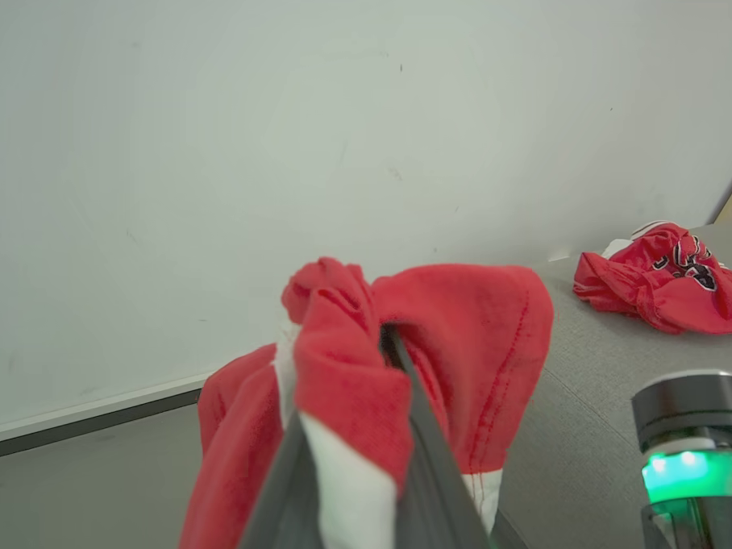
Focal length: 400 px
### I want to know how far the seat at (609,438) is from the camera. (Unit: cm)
Looks like 42.8 cm.

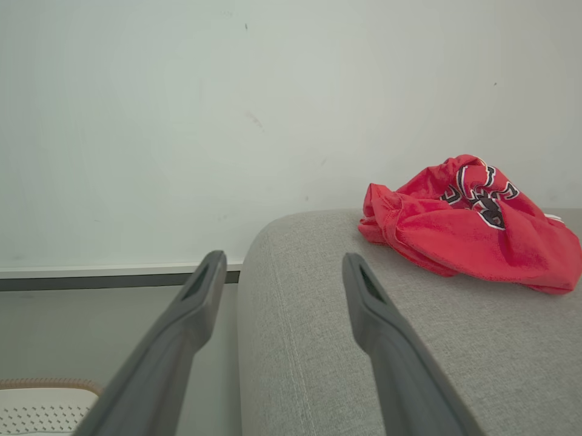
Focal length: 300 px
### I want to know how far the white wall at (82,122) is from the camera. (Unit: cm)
Looks like 57.7 cm.

